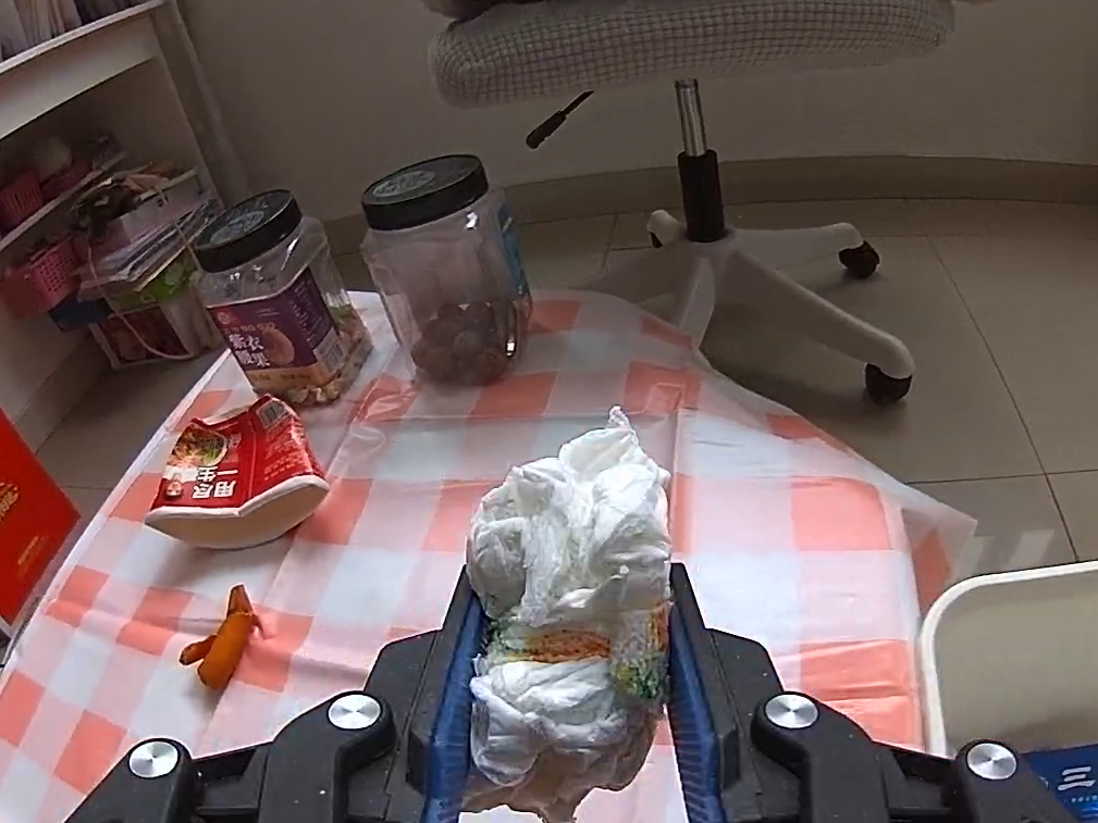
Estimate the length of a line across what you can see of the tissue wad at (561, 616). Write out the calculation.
Real size ≈ 2.9 cm
Opposite edges: (486, 616), (668, 618)
Size in pixels = sqrt((668 - 486)^2 + (618 - 616)^2) = 182 px
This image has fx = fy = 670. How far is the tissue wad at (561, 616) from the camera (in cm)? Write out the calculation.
Distance from the camera = focal length * real size / size in pixels = 670 * 2.9 / 182 = 10.7 cm
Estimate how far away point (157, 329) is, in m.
1.259
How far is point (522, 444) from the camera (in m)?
0.455
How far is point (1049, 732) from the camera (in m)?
0.371
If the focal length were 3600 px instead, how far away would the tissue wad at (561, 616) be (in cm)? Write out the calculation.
Distance from the camera = focal length * real size / size in pixels = 3600 * 2.9 / 182 = 57.4 cm
